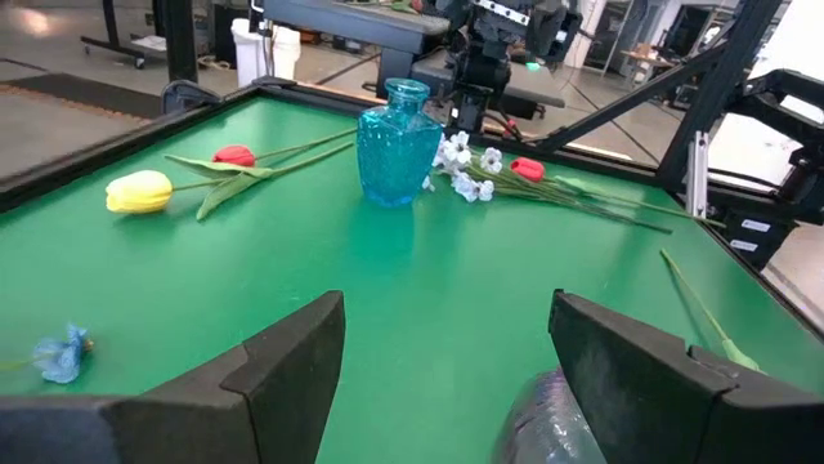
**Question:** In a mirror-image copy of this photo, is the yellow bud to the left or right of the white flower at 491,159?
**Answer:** right

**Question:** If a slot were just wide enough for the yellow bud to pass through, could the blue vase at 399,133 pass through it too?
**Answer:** no

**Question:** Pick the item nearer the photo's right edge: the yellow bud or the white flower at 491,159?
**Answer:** the white flower

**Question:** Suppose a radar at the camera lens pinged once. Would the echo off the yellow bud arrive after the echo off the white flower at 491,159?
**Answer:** no

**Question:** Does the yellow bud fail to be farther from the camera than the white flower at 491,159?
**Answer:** yes

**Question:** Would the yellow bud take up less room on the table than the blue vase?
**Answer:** yes

